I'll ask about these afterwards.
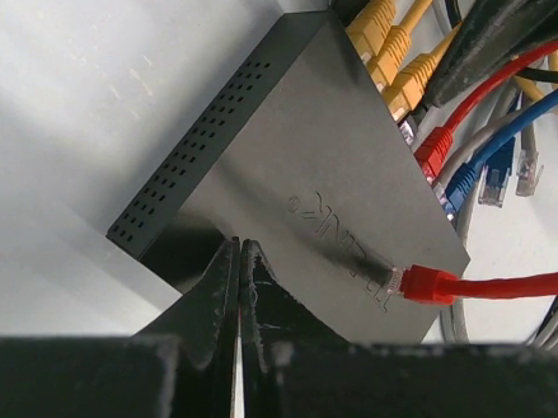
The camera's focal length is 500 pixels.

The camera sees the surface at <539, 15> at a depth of 15 centimeters.
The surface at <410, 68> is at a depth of 20 centimeters.
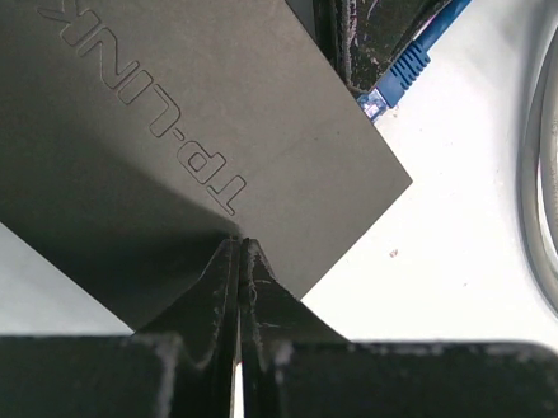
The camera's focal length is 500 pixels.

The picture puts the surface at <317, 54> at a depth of 16 centimeters.
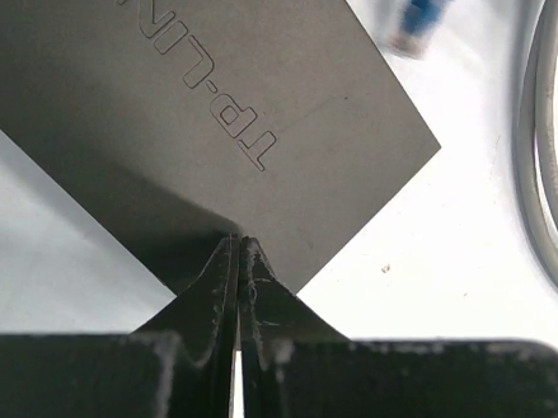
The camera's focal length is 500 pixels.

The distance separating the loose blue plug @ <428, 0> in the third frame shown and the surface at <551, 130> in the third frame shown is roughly 9 centimeters.
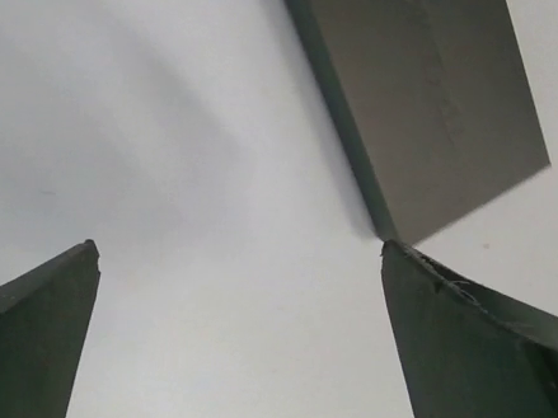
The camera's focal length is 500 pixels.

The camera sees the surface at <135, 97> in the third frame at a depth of 13 centimeters.
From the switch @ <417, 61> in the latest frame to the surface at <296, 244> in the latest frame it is 11 centimeters.
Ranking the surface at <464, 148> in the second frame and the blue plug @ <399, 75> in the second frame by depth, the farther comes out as the surface at <464, 148> in the second frame.
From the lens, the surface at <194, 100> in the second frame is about 14 centimeters away.
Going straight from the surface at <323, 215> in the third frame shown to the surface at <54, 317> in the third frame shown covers 9 centimeters.
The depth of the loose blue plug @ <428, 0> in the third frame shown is 18 centimeters.
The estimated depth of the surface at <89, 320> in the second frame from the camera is 16 centimeters.
